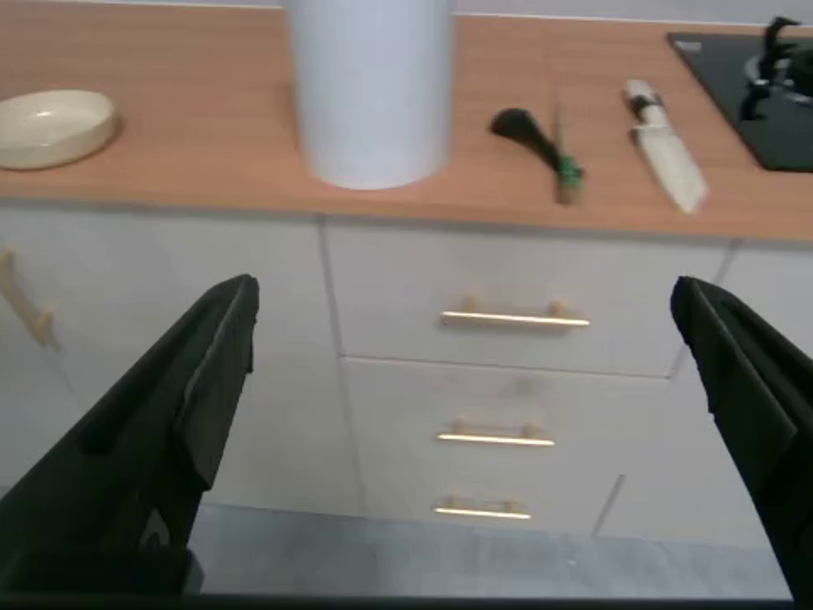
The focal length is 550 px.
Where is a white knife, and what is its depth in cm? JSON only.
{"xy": [663, 144], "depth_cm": 53.1}
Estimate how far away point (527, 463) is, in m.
0.772
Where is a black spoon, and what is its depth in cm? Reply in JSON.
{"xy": [529, 138], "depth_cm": 53.6}
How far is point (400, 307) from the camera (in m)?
0.574
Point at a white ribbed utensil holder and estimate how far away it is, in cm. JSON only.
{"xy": [368, 85], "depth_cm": 41.6}
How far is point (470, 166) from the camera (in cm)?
51.0
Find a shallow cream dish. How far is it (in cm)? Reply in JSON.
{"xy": [39, 126], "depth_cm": 56.1}
